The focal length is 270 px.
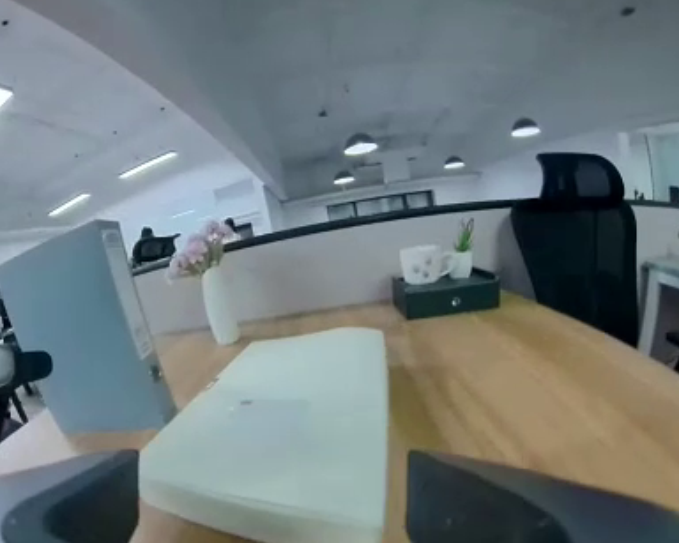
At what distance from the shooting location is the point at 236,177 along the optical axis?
4.859 m

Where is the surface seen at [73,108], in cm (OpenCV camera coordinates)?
(-341.3, -254.0, 234.6)

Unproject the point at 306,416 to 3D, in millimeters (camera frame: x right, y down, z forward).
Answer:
(-26, 137, 229)

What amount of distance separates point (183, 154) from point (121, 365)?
17.889 feet

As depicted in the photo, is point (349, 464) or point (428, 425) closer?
point (349, 464)

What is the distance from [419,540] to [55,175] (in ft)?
22.094

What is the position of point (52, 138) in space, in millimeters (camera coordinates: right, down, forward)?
(-4214, -2414, 2543)

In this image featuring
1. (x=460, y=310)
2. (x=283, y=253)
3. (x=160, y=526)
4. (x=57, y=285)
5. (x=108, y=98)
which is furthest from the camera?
(x=108, y=98)

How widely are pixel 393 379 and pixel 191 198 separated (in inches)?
219.99

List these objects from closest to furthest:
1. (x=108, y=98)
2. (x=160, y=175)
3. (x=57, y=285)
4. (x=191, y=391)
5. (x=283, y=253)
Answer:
1. (x=57, y=285)
2. (x=191, y=391)
3. (x=283, y=253)
4. (x=108, y=98)
5. (x=160, y=175)

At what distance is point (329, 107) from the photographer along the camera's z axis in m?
4.410

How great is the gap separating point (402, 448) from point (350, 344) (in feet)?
0.543

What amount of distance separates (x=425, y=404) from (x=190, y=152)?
5.597 m

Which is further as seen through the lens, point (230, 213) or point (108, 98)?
point (230, 213)

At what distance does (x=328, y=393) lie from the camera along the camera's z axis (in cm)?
26.5

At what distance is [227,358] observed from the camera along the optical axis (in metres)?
0.538

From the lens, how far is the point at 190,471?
0.156 metres

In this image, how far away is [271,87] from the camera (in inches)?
139.49

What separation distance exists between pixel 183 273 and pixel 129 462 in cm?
63.5

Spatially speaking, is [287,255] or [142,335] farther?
[287,255]

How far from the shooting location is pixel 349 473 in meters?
0.160

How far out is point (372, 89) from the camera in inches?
160.40

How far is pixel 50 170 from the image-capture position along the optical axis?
315.4cm
